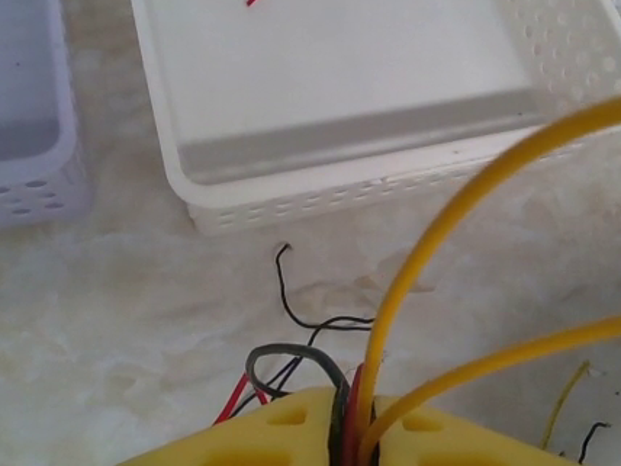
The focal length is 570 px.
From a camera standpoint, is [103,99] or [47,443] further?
[103,99]

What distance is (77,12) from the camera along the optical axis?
348 millimetres

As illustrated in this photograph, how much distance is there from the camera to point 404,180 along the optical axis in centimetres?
30.0

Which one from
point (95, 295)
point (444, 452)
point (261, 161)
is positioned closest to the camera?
point (444, 452)

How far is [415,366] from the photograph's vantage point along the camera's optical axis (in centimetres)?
30.6

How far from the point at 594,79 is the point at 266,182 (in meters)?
0.21

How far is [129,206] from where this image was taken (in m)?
0.31

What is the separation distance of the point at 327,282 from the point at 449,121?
133 mm

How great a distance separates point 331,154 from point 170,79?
0.10m

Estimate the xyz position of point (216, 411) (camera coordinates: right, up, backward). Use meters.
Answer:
(-0.045, -0.087, -0.286)

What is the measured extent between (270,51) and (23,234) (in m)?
0.17

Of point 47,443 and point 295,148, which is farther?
point 295,148

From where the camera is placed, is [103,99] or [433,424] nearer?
[433,424]

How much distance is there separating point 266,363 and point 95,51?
0.21 metres

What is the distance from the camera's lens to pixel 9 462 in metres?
0.27

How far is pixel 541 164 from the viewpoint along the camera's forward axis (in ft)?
1.16

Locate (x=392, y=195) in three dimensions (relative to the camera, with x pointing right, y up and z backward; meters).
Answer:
(0.047, 0.022, -0.326)

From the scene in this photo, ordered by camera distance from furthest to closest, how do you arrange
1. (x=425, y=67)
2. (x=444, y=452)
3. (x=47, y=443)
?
(x=425, y=67) > (x=47, y=443) > (x=444, y=452)

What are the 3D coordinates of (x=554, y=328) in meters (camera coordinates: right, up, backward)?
(0.142, -0.056, -0.323)

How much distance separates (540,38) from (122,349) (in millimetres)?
311

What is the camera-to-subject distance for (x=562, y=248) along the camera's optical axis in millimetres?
341

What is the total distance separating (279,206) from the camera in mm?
287

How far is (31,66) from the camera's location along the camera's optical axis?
1.080 feet
